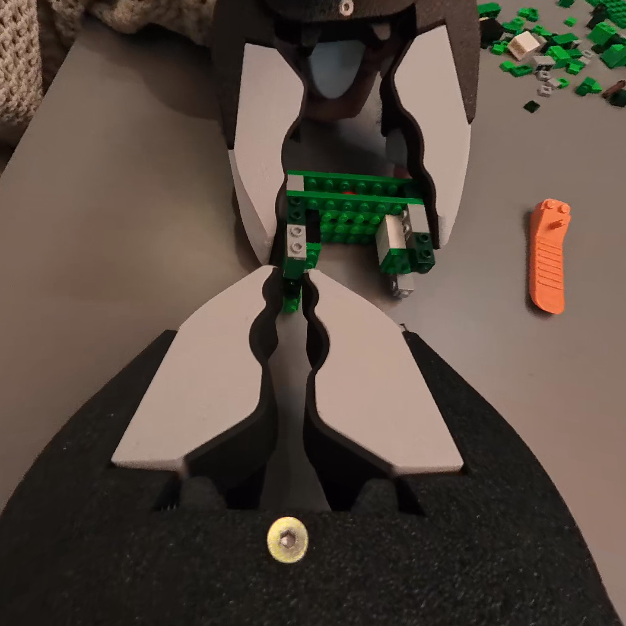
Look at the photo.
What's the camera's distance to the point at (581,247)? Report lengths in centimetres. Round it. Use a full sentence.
Measured from the camera, the point at (581,247) is 21 centimeters away.

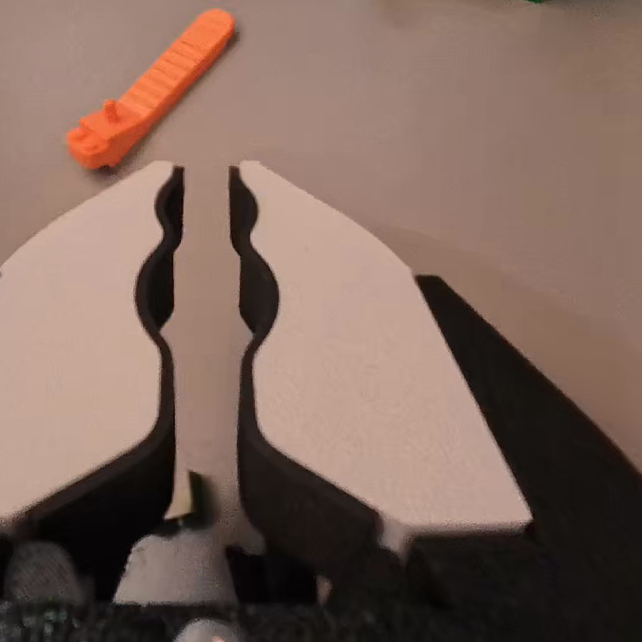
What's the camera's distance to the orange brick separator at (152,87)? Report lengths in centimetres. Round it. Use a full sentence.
Measured from the camera, the orange brick separator at (152,87) is 20 centimeters away.

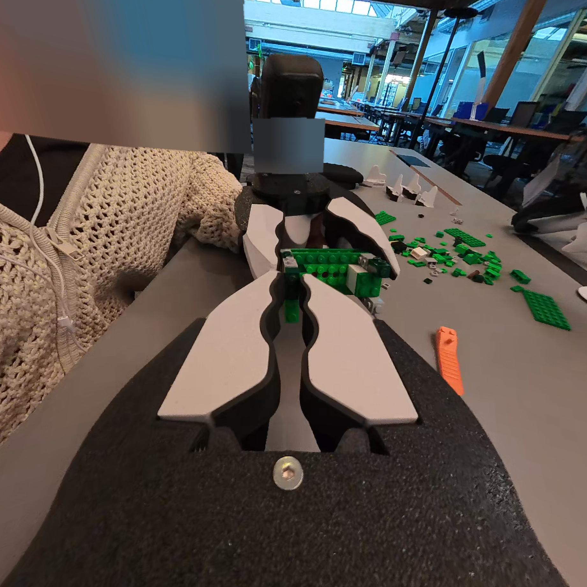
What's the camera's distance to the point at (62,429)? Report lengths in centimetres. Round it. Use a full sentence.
Measured from the camera, the point at (62,429) is 16 centimeters away.

